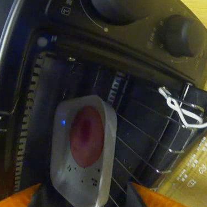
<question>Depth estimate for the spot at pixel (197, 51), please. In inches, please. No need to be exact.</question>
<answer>5 in</answer>
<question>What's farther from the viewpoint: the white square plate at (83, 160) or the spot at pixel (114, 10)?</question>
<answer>The white square plate at (83, 160)</answer>
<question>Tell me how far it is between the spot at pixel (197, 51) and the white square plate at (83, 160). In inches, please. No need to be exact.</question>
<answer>6 in</answer>
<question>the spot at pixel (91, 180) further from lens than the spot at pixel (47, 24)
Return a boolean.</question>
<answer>True</answer>
